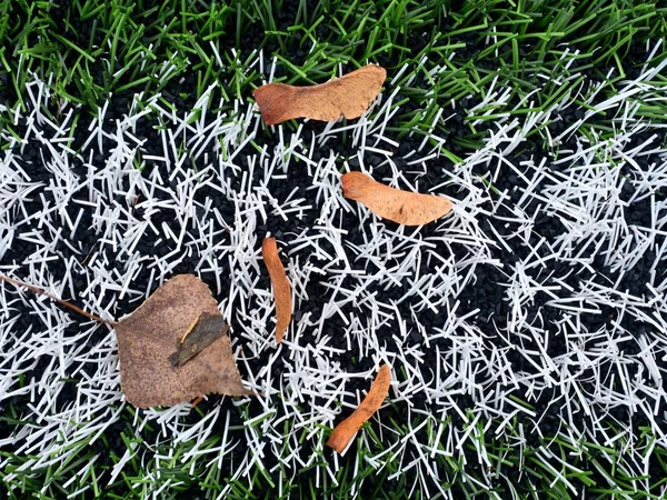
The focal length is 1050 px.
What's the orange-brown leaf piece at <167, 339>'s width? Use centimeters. 4.0 centimeters
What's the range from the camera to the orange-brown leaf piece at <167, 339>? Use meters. 0.348 meters
